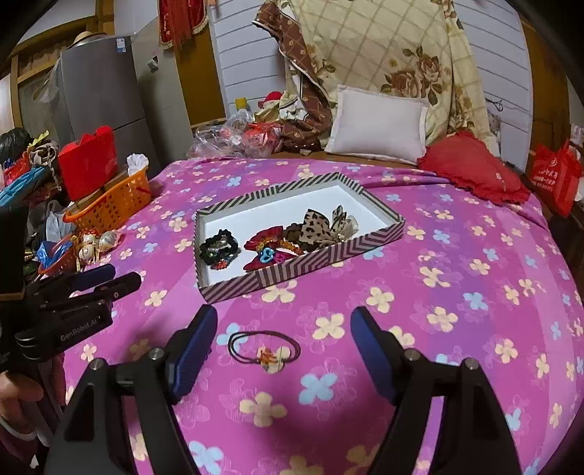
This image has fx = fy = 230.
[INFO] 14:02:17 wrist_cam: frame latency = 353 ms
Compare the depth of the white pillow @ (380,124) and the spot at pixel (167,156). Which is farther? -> the spot at pixel (167,156)
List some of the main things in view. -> Box, fabric items, dark loop, pillows, floral cloth, baskets, gripper
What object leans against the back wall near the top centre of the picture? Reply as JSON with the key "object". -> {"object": "white pillow"}
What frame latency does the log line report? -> The log line reports a frame latency of 353 ms.
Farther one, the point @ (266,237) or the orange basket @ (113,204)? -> the orange basket
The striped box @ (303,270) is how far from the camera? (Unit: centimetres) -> 30.6 cm
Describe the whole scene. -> A bed or table covered with a purple floral cloth holds an open box with striped sides and several small fabric items inside. A dark loop with a small decoration lies in front of the box, between black gripper jaws. Cushions, draped fabric, bags and baskets surround the area.
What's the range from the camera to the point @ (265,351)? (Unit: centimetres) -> 22.6 cm
